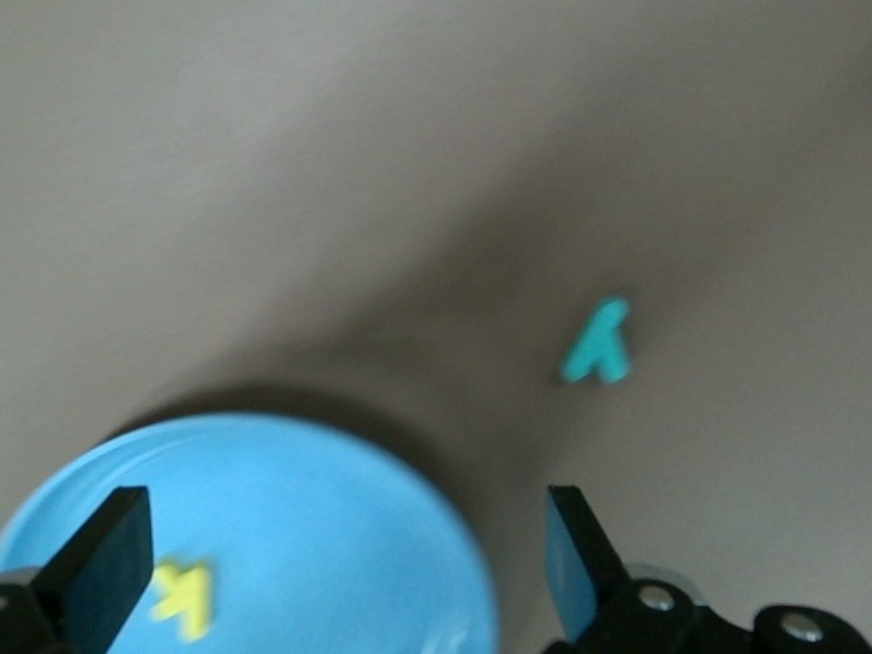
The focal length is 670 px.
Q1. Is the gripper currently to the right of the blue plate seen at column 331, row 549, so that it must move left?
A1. Yep.

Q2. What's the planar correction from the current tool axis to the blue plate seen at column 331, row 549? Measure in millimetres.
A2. 15 millimetres to the left, then 69 millimetres down.

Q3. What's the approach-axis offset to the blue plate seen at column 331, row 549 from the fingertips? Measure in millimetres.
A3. ~100 millimetres.

